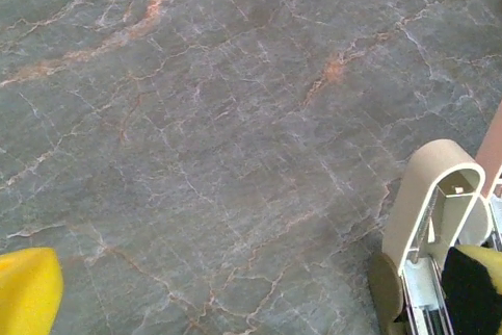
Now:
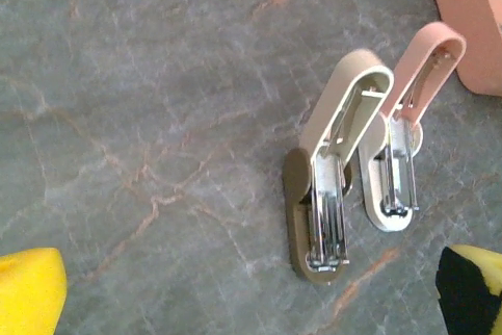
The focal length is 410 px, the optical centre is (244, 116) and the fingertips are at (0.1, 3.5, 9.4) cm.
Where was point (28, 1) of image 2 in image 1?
[79, 137]
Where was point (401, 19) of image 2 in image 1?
[482, 62]
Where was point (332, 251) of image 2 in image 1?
out of view
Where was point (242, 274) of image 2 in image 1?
out of view
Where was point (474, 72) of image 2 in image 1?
out of view
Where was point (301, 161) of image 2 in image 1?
[388, 272]
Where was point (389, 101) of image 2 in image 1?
[485, 184]
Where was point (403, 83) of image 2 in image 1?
[501, 155]
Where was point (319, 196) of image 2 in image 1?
[417, 311]
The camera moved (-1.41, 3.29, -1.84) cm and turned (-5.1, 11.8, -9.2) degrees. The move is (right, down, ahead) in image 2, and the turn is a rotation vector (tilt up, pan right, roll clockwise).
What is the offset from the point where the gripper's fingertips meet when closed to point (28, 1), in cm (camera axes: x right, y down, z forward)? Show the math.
In image 1: (79, 137)
Lens distortion: small
Without the rotation = (79, 137) rotated by (5.1, -11.8, 9.2) degrees = (-28, 64)
Parallax in y = 64 - 1 = 63 px
Pixels from centre = 64 - 116 = -52 px
Depth = (focal length × move down - pixels from centre × move ahead) / parallax = (410 × 3.29 - (-52) × (-1.84)) / 63 = (1348.9 - 95.68) / 63 = 1253.22 / 63 = 19.9 cm
Right of the camera = (x - centre x) × depth / focal length = (28 - 244) × 19.9 / 410 = -10.5 cm
Down from the camera = (y - centre y) × depth / focal length = (1 - 116) × 19.9 / 410 = -5.6 cm
Offset = (right, down, depth) - fingertips = (-10.5, -5.6, 19.9) - (0.1, 3.5, 9.4) = (-10.6, -9.1, 10.5) cm
Between the fingers? no
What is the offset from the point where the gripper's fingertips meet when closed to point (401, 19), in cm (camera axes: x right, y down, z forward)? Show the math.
In image 1: (482, 62)
Lens distortion: small
Without the rotation = (482, 62) rotated by (5.1, -11.8, 9.2) degrees = (390, 61)
Parallax in y = 61 - 19 = 42 px
Pixels from centre = 61 - 116 = -55 px
Depth = (focal length × move down - pixels from centre × move ahead) / parallax = (410 × 3.29 - (-55) × (-1.84)) / 42 = (1348.9 - 101.2) / 42 = 1247.7 / 42 = 29.7 cm
Right of the camera = (x - centre x) × depth / focal length = (401 - 244) × 29.7 / 410 = 11.4 cm
Down from the camera = (y - centre y) × depth / focal length = (19 - 116) × 29.7 / 410 = -7.0 cm
Offset = (right, down, depth) - fingertips = (11.4, -7.0, 29.7) - (0.1, 3.5, 9.4) = (11.3, -10.5, 20.3) cm
Between the fingers? no
